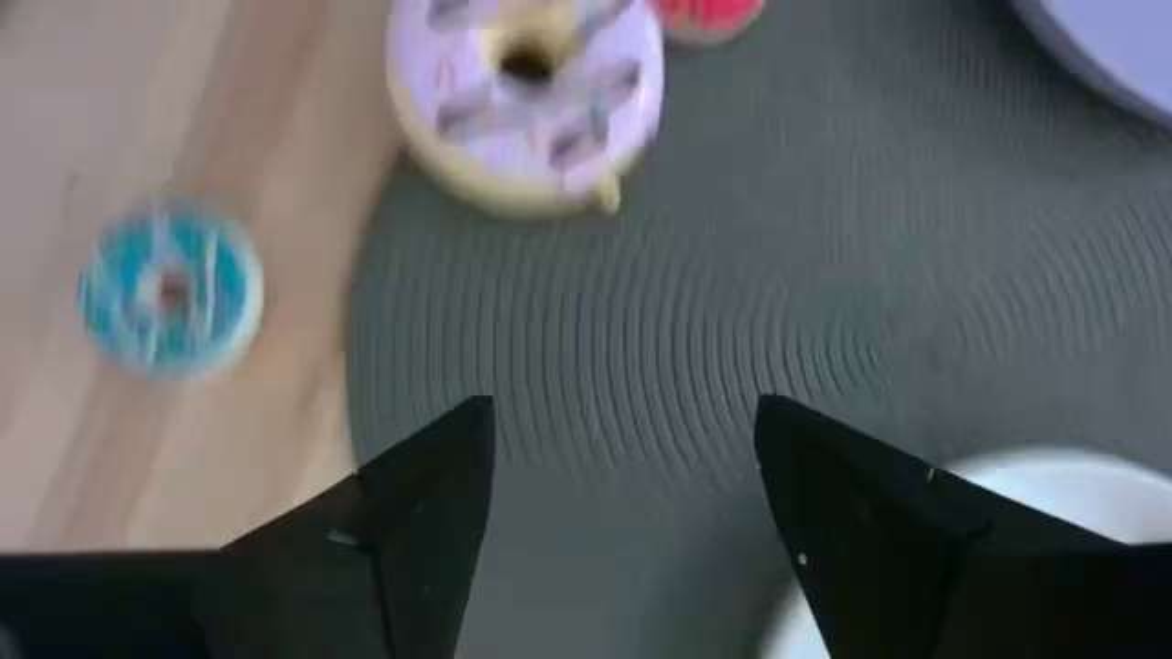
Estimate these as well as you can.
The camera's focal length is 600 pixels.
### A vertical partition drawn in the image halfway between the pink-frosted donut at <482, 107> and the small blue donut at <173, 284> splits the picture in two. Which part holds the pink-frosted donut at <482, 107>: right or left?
Right

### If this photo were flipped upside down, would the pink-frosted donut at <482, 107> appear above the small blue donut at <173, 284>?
No

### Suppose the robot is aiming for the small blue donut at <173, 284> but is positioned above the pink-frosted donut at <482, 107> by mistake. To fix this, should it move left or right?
Left

